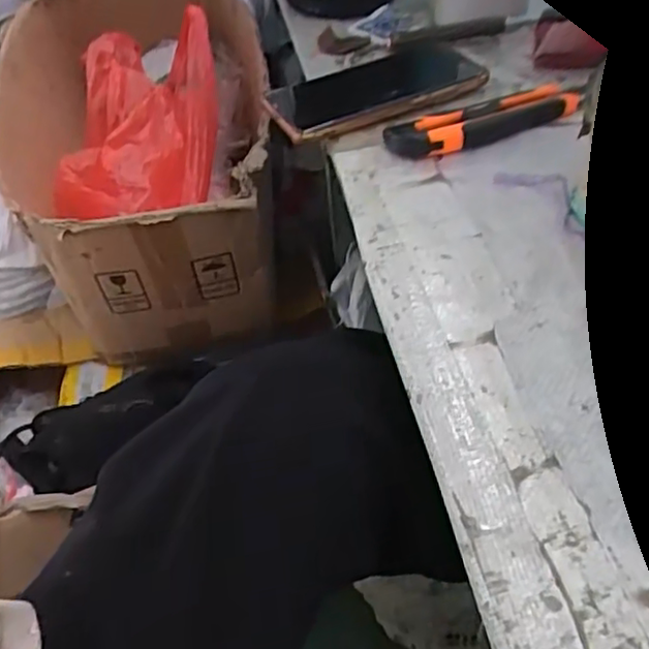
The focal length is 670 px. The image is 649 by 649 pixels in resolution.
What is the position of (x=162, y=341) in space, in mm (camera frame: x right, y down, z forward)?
(-179, 19, 742)

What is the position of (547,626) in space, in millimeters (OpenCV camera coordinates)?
(82, 111, 246)

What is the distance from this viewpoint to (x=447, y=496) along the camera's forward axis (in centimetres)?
28.8

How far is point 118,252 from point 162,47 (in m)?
0.444

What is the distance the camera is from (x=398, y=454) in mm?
349

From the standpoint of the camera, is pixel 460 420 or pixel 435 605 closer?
pixel 460 420

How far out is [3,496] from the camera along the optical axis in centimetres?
70.4

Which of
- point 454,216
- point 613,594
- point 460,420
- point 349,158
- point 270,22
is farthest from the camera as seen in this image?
point 270,22

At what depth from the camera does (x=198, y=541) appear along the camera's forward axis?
0.330 meters

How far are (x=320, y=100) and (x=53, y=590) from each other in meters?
0.404

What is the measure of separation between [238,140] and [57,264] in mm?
321

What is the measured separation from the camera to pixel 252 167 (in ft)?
2.021

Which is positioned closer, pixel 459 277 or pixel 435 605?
pixel 459 277

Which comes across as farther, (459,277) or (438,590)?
(438,590)

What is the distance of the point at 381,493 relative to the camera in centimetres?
35.4

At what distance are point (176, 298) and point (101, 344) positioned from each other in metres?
0.129

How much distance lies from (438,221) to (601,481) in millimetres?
183

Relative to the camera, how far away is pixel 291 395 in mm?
339

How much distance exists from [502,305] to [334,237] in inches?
12.26

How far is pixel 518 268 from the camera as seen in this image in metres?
0.381

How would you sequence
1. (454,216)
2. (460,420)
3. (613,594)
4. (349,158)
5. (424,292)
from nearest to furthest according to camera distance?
(613,594), (460,420), (424,292), (454,216), (349,158)

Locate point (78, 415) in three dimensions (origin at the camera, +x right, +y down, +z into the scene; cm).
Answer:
(-25.7, 9.5, 69.9)

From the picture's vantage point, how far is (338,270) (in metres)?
0.652
